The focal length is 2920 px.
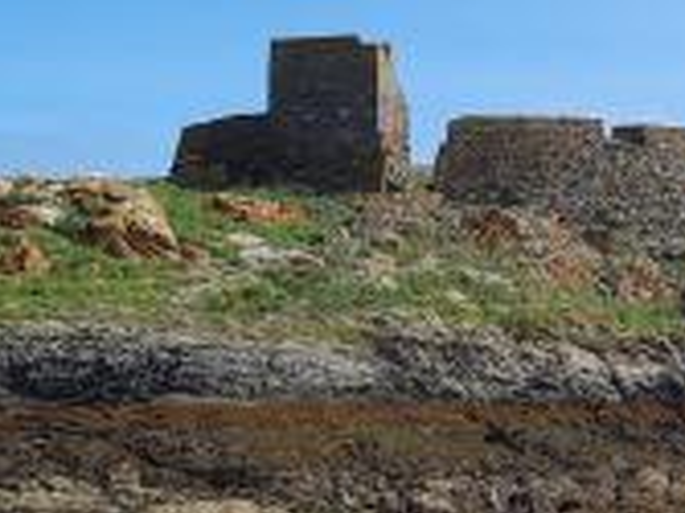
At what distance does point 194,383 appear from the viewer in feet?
138

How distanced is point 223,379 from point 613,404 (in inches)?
321

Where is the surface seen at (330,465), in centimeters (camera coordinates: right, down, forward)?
(-16, 288, 4031)

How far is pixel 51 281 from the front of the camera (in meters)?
46.6

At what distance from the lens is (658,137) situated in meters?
60.3

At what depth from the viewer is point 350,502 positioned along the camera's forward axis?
3928 cm

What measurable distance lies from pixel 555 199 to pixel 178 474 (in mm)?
21119

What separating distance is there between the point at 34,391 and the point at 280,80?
16643mm

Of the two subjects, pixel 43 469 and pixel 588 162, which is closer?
pixel 43 469

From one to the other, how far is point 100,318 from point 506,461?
20.9 feet

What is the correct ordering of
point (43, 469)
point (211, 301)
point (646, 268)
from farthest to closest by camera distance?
point (646, 268)
point (211, 301)
point (43, 469)

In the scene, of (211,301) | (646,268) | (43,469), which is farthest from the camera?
(646,268)

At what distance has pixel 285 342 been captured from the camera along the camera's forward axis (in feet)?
144

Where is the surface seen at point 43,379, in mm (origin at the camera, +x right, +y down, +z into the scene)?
(-4168, 1722, 41380)

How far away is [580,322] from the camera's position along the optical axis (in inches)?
1951

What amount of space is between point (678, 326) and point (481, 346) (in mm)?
6319

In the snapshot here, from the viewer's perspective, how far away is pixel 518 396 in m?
46.3

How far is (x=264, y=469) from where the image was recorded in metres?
39.0

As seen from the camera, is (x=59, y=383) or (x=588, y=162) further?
(x=588, y=162)

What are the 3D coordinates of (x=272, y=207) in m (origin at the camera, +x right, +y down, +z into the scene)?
(-1.26, -0.89, 53.35)

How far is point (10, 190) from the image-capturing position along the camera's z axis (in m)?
52.3

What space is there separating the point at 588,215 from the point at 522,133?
6.98 feet

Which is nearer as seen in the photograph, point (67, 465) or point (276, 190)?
point (67, 465)
